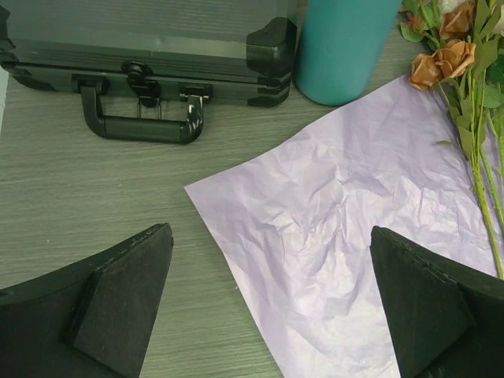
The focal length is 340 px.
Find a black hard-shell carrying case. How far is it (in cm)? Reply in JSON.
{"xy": [196, 51], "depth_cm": 33.9}
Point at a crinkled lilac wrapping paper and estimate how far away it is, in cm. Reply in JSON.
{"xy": [361, 173], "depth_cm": 40.0}
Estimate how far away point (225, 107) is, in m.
0.433
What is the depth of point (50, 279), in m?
0.087
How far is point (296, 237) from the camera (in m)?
0.382
